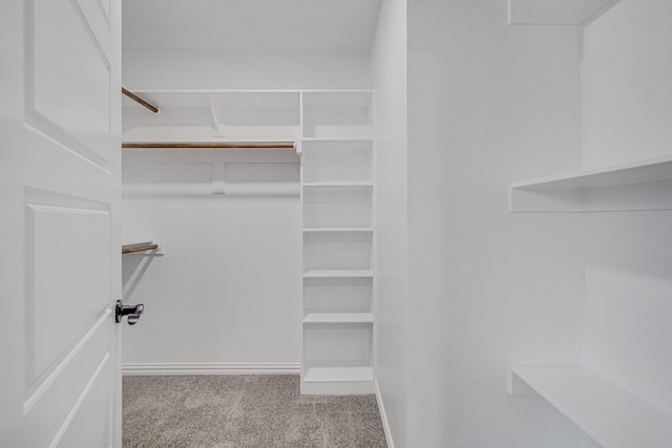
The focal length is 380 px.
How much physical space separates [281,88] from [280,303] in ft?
5.05

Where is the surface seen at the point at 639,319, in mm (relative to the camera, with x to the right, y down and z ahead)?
(930, 292, 1149)

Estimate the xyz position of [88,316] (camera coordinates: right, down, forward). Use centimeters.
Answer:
(-58, 22, 88)

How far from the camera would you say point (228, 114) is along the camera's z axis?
2.66 metres

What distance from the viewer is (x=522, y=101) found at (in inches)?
55.2

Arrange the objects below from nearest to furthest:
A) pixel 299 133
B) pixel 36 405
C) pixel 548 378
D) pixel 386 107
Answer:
1. pixel 36 405
2. pixel 548 378
3. pixel 386 107
4. pixel 299 133

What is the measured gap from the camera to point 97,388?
3.09ft

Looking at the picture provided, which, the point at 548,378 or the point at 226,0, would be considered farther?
the point at 226,0

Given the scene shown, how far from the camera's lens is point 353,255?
2.67m

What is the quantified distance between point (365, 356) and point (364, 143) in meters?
1.48

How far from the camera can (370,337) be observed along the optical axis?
2645 mm

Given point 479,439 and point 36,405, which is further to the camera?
point 479,439

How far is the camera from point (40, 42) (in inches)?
24.0

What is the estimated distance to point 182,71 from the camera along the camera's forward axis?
265 centimetres

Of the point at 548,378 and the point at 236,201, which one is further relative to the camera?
the point at 236,201

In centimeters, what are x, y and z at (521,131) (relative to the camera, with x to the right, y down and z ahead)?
(69, -35, 141)

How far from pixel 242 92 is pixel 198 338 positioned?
1.74 metres

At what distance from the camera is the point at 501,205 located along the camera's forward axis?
4.60ft

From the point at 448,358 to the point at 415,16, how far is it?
1270 millimetres

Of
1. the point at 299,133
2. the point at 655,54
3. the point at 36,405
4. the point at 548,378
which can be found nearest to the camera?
the point at 36,405

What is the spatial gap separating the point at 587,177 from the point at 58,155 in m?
1.23

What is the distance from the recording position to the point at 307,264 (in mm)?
2650

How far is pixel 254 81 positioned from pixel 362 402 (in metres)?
2.27
